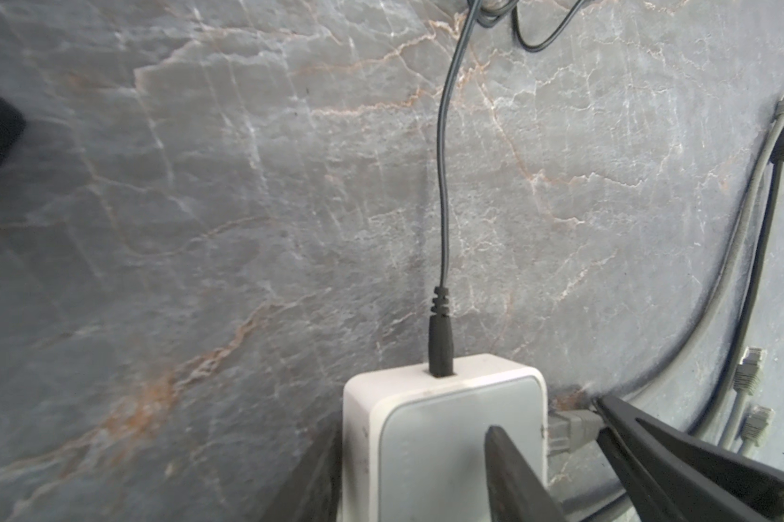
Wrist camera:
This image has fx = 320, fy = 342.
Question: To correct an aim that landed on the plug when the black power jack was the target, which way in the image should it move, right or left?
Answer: left

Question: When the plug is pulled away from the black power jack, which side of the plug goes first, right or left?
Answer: right

